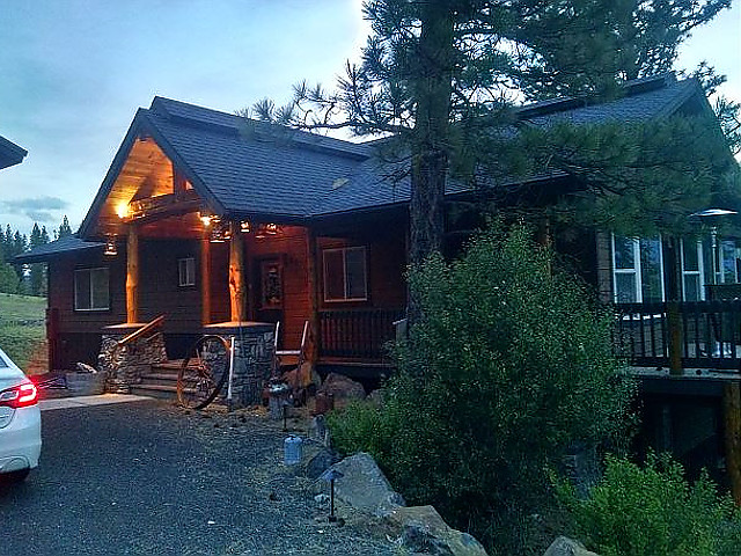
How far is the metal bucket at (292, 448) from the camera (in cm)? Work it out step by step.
Edges: (293, 435), (292, 465)
Actual span ≈ 31.9 cm
Span in the image = √((293 − 292)² + (465 − 435)²) = 30 px
Focal length ≈ 670 px
Distance = focal length × actual span ÷ span in the image = 670 × 31.9 ÷ 30 = 712.4 cm
